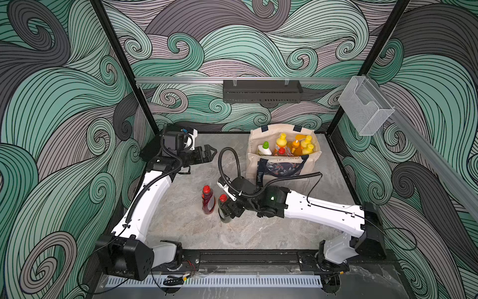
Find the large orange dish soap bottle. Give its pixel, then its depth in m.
(296, 148), 0.926 m
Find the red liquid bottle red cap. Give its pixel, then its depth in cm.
(209, 202), 79.4 cm
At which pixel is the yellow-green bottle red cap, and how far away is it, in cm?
(281, 152), 89.1 cm
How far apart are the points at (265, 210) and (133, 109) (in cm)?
91.0
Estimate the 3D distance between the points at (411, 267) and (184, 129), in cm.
101.9
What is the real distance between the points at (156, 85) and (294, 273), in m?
1.13
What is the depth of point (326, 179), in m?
1.01
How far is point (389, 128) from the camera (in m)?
0.79
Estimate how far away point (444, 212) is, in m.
0.59
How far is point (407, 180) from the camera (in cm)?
71.6
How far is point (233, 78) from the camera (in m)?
0.95
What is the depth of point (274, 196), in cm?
49.8
